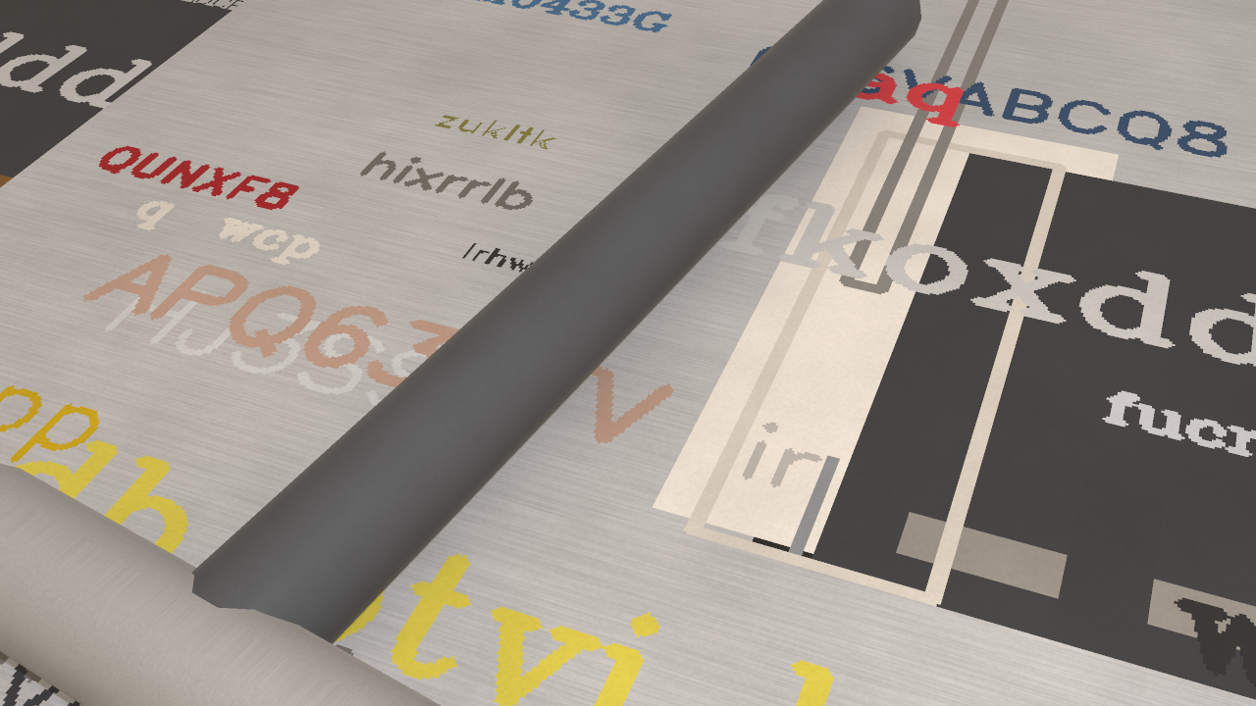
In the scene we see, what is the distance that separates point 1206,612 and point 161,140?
274mm

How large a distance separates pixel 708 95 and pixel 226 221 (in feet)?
0.434

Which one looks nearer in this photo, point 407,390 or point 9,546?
point 9,546

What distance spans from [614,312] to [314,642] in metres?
0.096

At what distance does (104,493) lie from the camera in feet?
0.865

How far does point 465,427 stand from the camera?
245 mm

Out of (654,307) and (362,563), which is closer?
(362,563)

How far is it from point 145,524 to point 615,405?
0.094 metres

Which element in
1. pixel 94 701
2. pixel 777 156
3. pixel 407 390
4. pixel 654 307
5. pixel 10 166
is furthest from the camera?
pixel 10 166

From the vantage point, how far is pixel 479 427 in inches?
9.72

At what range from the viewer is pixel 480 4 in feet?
1.361

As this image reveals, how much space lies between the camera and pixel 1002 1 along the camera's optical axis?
0.412m

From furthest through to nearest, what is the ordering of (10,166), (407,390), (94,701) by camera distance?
(10,166)
(407,390)
(94,701)

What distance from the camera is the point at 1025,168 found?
34.4 centimetres

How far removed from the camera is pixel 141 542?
22.5cm

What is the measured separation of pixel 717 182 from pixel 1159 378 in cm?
10.2

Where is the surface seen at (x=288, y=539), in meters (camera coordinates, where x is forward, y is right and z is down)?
(0.221, -0.055, 0.030)

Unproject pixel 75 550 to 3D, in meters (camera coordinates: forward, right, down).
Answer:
(0.218, -0.088, 0.032)

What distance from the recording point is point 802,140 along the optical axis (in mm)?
330

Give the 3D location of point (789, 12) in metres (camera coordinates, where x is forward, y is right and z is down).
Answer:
(0.408, 0.048, -0.102)

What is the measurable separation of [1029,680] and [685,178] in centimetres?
12.9

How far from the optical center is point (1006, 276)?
0.311 m
